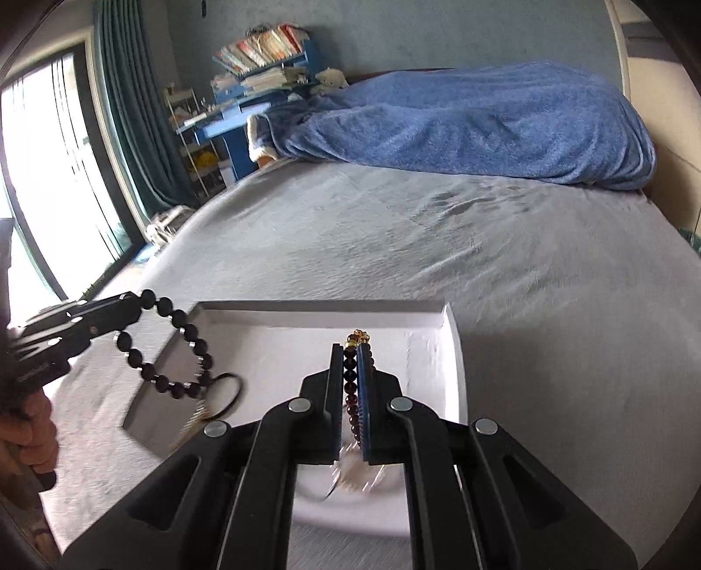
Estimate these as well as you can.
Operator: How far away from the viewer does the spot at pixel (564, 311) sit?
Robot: Measured from the camera, the spot at pixel (564, 311) is 23.2 centimeters away.
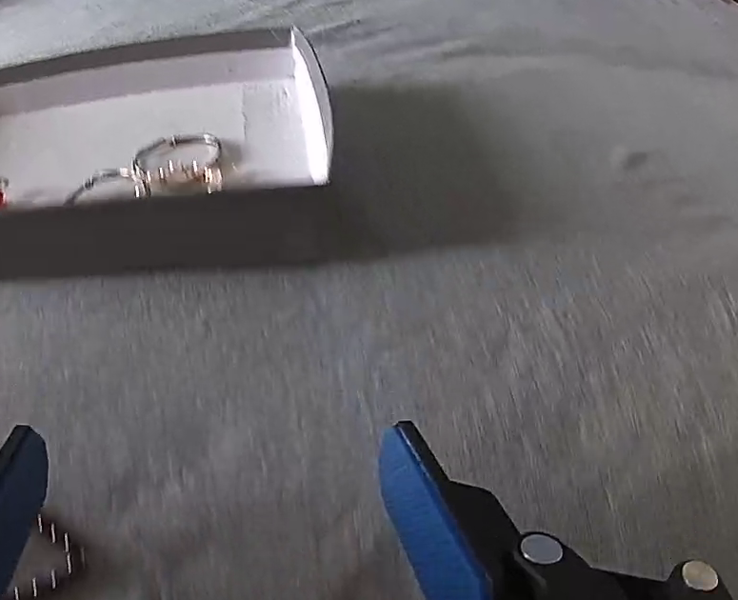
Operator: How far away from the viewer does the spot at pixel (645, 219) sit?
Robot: Measured from the camera, the spot at pixel (645, 219) is 26.1 centimeters away.
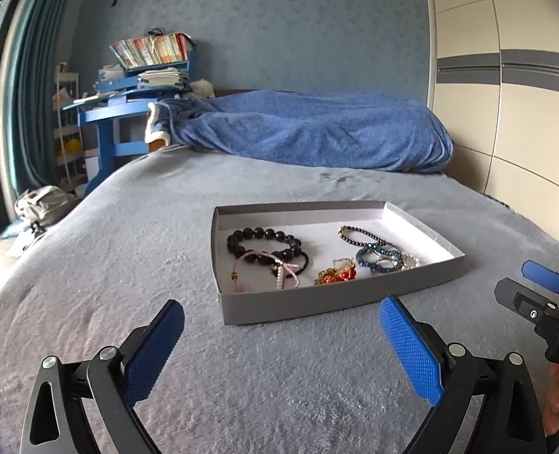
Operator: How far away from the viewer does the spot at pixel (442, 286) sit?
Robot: Measured from the camera, the spot at pixel (442, 286) is 24.5 centimeters away.
